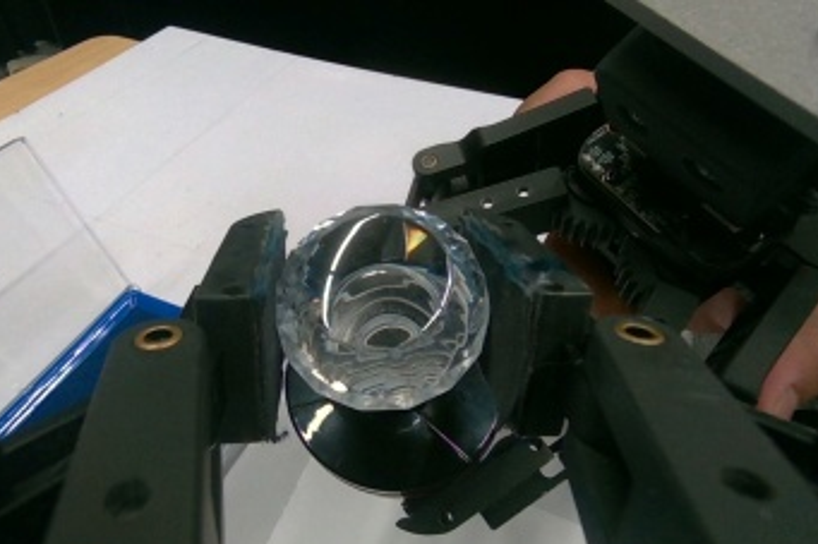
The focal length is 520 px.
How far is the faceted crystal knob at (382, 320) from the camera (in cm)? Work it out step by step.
Real size: about 3.6 cm
Opposite edges: (382, 207), (382, 408)
Size in the image = 408 - 207 = 201 px
Distance = focal length * real size / size in the image = 520 * 3.6 / 201 = 9.3 cm
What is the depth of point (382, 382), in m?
0.088
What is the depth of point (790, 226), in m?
0.119
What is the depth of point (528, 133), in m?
0.147
